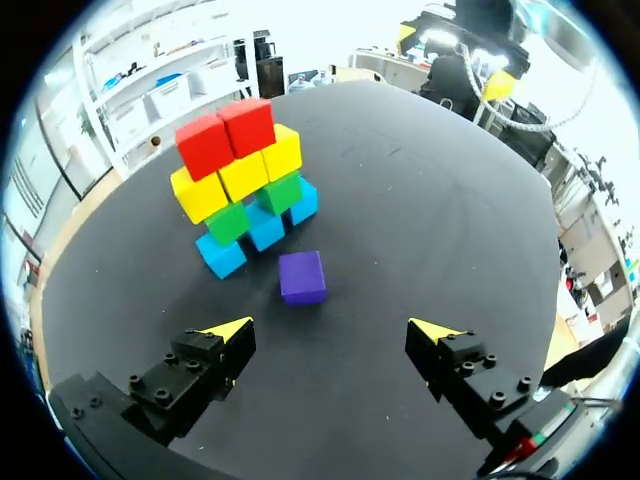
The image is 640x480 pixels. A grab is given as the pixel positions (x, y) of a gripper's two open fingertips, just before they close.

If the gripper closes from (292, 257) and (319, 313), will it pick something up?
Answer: Yes

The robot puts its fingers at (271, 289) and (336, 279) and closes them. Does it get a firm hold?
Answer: Yes

